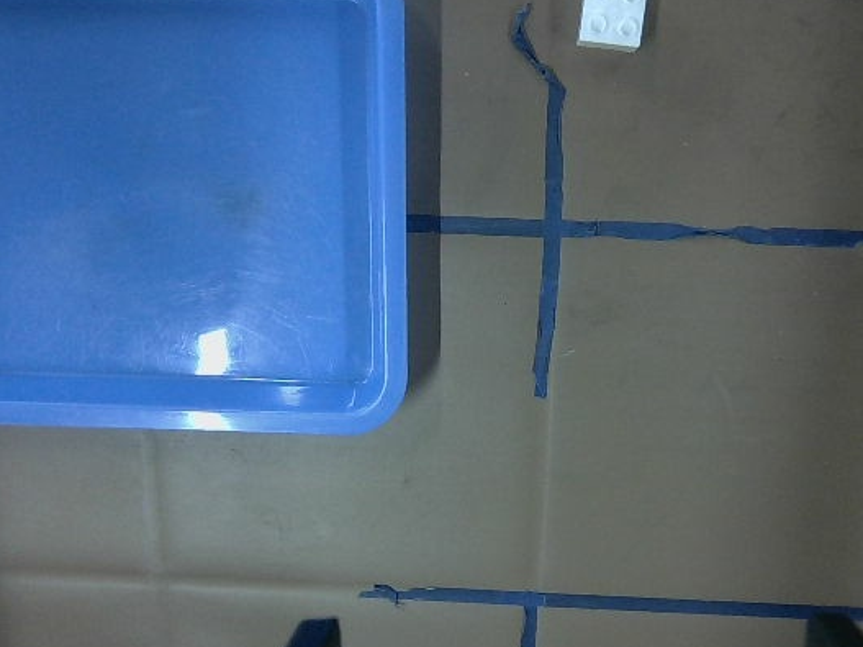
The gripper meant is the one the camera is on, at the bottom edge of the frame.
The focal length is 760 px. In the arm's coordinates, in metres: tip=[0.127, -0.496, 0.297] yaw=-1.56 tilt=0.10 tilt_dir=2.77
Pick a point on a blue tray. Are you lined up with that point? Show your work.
Blue tray: pixel (194, 126)
Spot straight below the gripper: (552, 362)
Offset right in the picture ≈ -0.200 m
Offset up in the picture ≈ 0.140 m
Picture right, in the arm's axes = (cos(yaw), sin(yaw)) = (cos(-1.56), sin(-1.56)) = (0.011, -1.000)
Picture up, in the arm's axes = (-sin(yaw), cos(yaw)) = (1.000, 0.011)
Move = offset right × picture right + offset up × picture up = -0.200 × (0.011, -1.000) + 0.140 × (1.000, 0.011) = (0.138, 0.202) m
Goal = tip + move = (0.127, -0.496) + (0.138, 0.202) = (0.265, -0.294) m
Length of the move = √(0.138² + 0.202²) = 0.245 m
Lined up (within 0.02 m)? 0.245 ≥ 0.02, so no
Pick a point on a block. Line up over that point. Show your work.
Block: pixel (613, 0)
Spot straight below the gripper: (552, 362)
Offset right in the picture ≈ 0.033 m
Offset up in the picture ≈ 0.194 m
Picture right, in the arm's axes = (cos(yaw), sin(yaw)) = (cos(-1.56), sin(-1.56)) = (0.011, -1.000)
Picture up, in the arm's axes = (-sin(yaw), cos(yaw)) = (1.000, 0.011)
Move = offset right × picture right + offset up × picture up = 0.033 × (0.011, -1.000) + 0.194 × (1.000, 0.011) = (0.194, -0.031) m
Goal = tip + move = (0.127, -0.496) + (0.194, -0.031) = (0.321, -0.527) m
Length of the move = √(0.194² + (-0.031)²) = 0.196 m
Lined up to begin with (within 0.02 m)? 0.196 ≥ 0.02, so no
